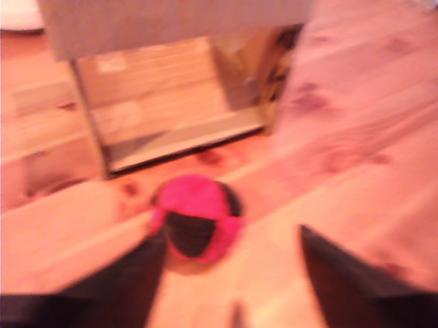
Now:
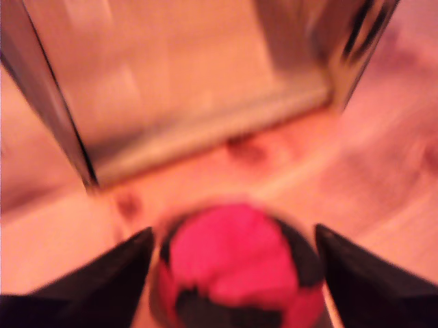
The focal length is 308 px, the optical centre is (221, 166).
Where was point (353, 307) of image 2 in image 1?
on the gripper
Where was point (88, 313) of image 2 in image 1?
on the gripper
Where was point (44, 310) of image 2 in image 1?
on the gripper
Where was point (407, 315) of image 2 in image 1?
on the gripper
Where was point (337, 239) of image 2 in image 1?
on the gripper
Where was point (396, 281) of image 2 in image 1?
on the gripper
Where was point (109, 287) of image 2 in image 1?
on the gripper
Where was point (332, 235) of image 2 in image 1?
on the gripper
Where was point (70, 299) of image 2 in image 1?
on the gripper
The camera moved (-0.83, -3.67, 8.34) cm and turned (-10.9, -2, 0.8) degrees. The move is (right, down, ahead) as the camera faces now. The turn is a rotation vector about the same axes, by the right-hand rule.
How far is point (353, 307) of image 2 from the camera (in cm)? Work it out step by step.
In image 1: it moves with the camera, so can't triangulate
Depth ~ 9.3 cm
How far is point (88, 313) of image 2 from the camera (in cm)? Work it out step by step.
In image 1: it moves with the camera, so can't triangulate
Depth ~ 7.8 cm
